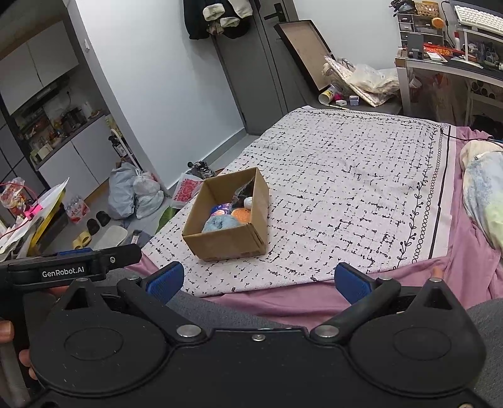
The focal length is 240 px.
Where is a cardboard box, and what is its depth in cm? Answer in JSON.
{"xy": [247, 240], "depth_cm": 44.2}
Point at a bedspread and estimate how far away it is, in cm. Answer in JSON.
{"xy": [360, 186], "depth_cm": 51.8}
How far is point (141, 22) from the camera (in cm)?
102.2
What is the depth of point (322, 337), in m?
0.053
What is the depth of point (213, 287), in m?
0.440
